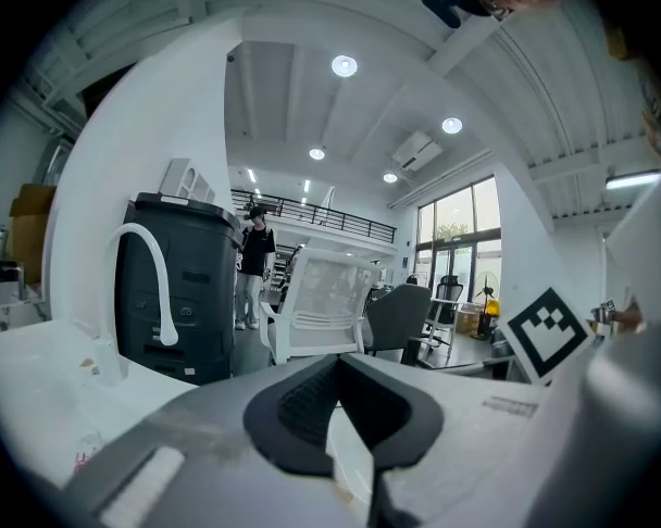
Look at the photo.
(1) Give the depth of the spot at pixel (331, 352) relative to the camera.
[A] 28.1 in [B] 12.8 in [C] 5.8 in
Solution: A
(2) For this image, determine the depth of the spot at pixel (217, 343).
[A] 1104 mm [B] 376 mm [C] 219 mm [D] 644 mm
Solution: D
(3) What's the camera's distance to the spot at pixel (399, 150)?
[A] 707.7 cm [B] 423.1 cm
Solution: B
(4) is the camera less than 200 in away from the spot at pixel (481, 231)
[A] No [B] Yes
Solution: B
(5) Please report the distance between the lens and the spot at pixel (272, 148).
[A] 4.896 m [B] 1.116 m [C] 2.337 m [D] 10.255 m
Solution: A
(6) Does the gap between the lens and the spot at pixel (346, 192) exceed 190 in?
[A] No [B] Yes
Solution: B
